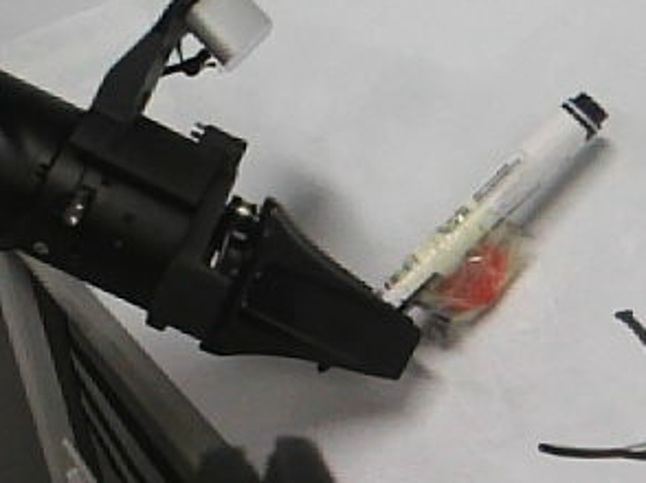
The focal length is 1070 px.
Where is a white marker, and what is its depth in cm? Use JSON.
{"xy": [530, 172], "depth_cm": 38.8}
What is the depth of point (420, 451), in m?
0.400
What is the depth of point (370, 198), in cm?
46.5
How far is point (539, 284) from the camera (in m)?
0.386
